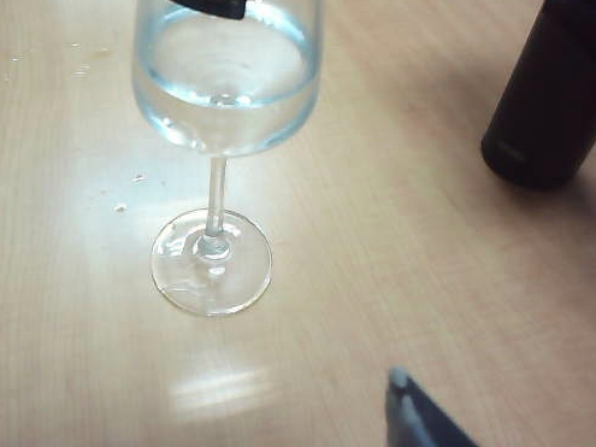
Prompt: Along the tool's pointing axis, how far past the tip is the black thermos cup @ column 543, row 130?
Response: 25 cm.

Prompt: Tell me the sideways distance I'd have to cover to line up with the black thermos cup @ column 543, row 130.
Response: Right 21 cm.

